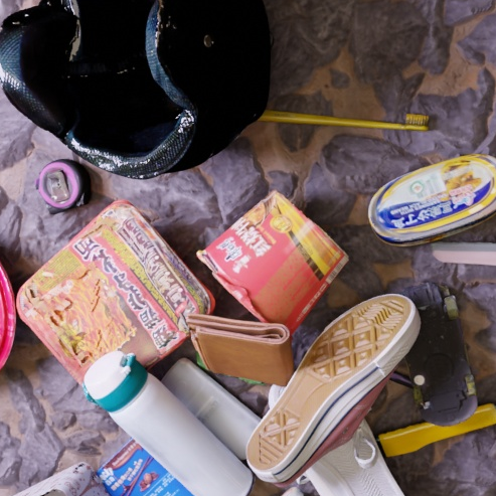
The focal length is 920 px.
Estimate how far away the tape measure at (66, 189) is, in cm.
103.4
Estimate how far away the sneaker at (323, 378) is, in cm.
97.0
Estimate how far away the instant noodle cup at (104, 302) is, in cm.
103.1
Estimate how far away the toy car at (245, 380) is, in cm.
104.6
